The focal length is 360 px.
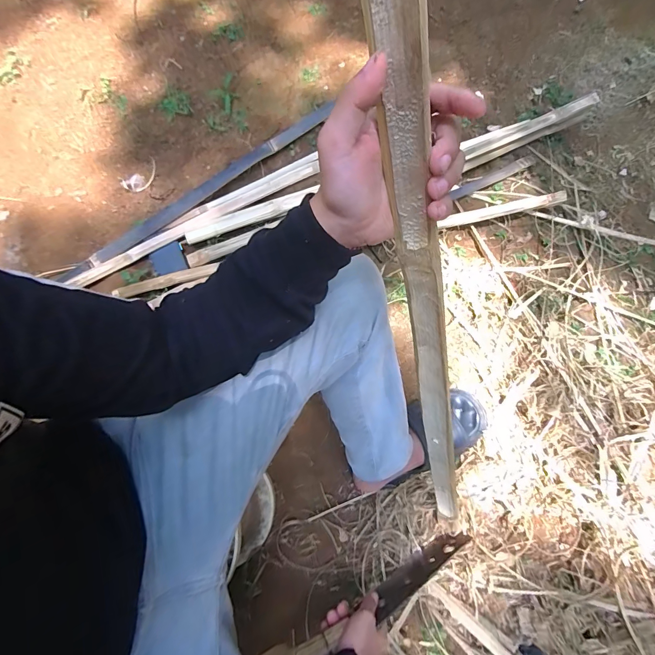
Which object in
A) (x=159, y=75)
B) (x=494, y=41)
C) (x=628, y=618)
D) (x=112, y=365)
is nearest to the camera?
(x=112, y=365)

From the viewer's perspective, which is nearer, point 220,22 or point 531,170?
point 531,170

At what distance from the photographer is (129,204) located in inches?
38.14

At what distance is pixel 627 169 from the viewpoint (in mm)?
818

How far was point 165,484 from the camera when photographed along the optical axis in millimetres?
417

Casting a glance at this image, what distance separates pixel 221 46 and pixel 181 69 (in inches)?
5.17

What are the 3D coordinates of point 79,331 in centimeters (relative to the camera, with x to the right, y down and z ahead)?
(-17.1, 0.0, 27.2)

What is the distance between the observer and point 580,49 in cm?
90.8

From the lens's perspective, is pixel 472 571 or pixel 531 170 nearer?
pixel 472 571

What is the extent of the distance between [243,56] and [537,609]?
1.419 m

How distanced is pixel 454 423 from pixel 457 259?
0.356 metres

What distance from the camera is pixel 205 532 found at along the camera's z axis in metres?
0.417

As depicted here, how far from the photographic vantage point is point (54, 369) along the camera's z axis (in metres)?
0.250

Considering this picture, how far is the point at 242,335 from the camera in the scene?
31.9 centimetres

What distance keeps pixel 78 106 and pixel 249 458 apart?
3.801 ft

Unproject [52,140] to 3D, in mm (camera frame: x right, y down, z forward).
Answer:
(-746, -522, 1025)

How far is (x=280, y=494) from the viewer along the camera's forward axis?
729 millimetres

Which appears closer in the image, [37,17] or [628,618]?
[628,618]

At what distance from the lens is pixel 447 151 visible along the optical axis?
216 millimetres

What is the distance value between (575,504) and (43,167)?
1463 millimetres

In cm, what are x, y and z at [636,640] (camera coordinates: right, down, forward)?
(46.5, 46.3, 55.0)

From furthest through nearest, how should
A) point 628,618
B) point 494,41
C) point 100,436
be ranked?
point 494,41 → point 628,618 → point 100,436

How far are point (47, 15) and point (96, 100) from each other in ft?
1.315
